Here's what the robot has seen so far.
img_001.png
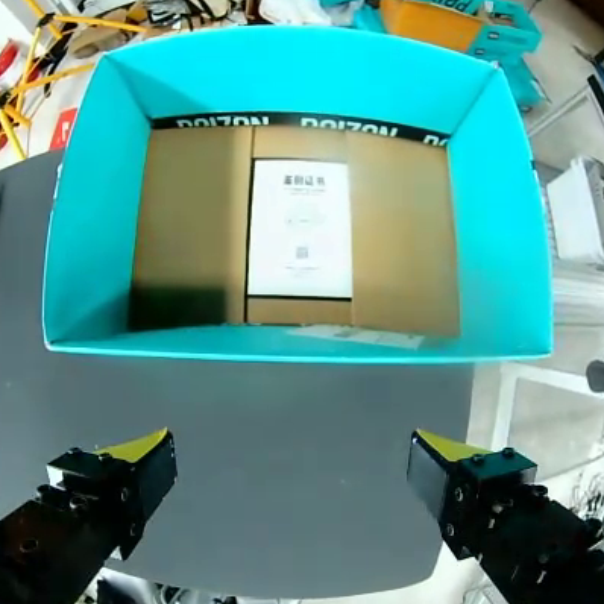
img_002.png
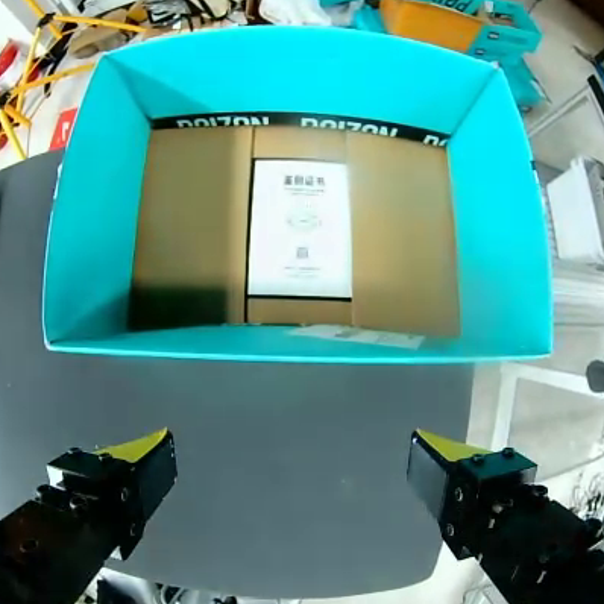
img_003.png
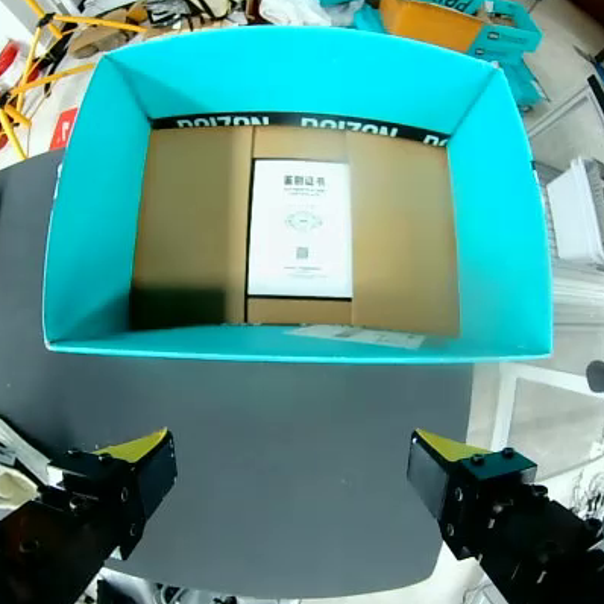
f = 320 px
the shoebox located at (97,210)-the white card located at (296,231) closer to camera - The shoebox
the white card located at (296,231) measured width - 114 mm
